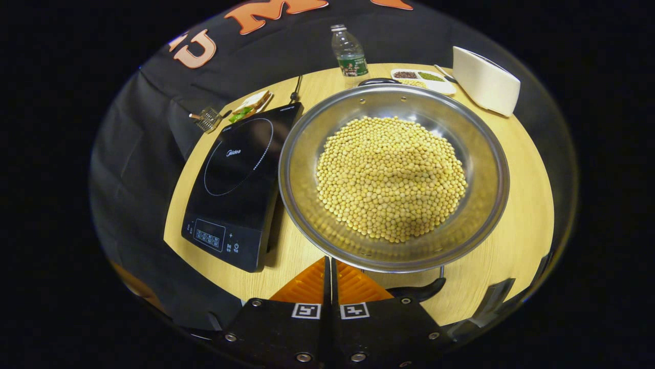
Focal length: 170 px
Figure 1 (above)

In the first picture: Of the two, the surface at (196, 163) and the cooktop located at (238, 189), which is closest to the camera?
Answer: The cooktop located at (238, 189).
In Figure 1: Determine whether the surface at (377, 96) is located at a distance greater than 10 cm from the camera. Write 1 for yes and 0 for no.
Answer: 1
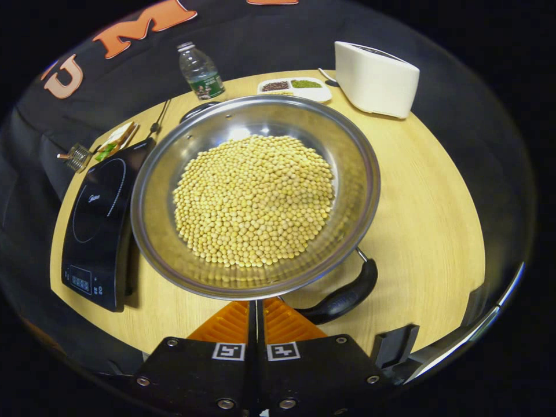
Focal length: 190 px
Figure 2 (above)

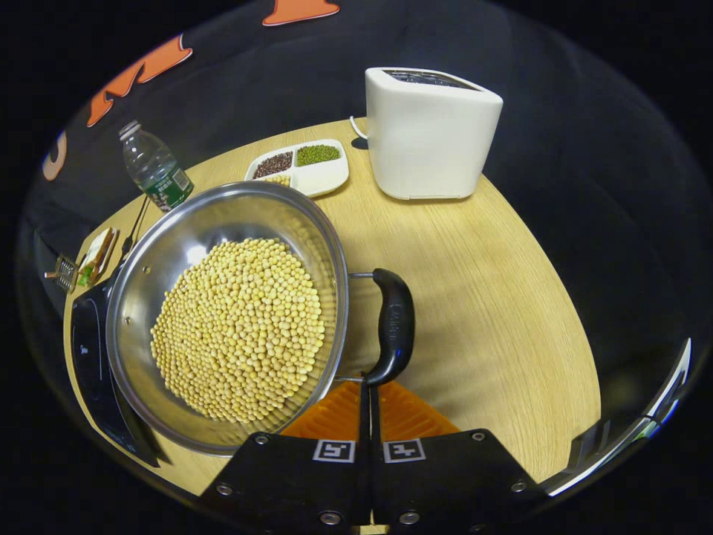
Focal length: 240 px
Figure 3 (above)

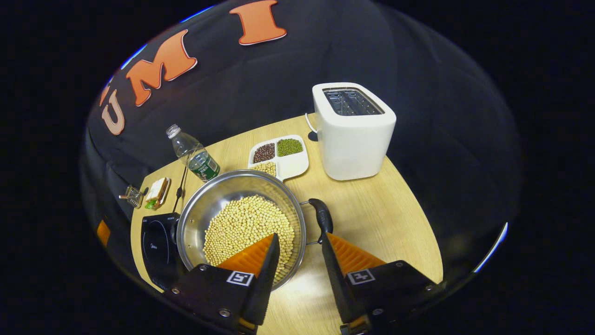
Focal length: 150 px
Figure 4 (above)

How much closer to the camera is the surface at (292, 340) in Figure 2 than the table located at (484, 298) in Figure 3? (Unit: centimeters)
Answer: 13.2 cm.
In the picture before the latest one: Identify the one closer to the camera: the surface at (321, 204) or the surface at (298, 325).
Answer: The surface at (298, 325).
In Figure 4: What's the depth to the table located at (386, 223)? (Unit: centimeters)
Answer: Approx. 23.5 cm.
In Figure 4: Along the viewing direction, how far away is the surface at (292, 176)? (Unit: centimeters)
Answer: Approx. 33.3 cm.
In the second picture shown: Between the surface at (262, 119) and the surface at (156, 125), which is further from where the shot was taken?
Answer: The surface at (156, 125).
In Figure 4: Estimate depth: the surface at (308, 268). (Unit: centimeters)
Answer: Approx. 22.0 cm.
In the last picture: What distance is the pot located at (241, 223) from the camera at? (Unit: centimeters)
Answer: Approx. 28.3 cm.
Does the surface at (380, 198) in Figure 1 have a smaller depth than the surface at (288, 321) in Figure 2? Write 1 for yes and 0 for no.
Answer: 0
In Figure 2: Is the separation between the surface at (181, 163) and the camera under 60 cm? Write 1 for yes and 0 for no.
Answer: 1
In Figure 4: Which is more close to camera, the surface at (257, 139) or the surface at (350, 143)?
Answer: The surface at (350, 143).
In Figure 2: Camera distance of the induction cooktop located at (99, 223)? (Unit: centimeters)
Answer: Approx. 20.4 cm.
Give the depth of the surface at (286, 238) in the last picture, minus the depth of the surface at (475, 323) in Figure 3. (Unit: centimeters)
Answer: 5.6 cm.
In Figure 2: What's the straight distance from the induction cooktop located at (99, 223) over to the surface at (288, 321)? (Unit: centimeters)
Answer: Approx. 31.7 cm.
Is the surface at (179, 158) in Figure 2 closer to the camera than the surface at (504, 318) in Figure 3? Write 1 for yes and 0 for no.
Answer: 0
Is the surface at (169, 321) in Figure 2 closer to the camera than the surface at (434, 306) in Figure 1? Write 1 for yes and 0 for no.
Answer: 0
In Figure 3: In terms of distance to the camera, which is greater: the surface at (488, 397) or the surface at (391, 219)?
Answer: The surface at (391, 219).
